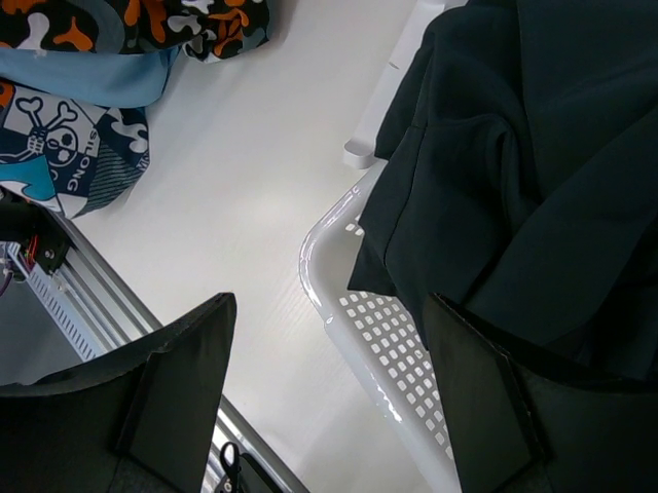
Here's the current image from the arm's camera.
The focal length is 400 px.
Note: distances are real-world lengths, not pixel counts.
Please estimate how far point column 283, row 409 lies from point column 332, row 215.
23.9 cm
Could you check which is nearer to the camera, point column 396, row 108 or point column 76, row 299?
point column 396, row 108
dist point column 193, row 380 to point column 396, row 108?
20.2 cm
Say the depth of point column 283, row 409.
42.5 cm
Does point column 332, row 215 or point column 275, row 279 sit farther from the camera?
point column 275, row 279
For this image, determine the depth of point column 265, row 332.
43.9 cm
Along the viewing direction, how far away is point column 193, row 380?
10.6 cm
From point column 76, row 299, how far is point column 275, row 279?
35.2 cm
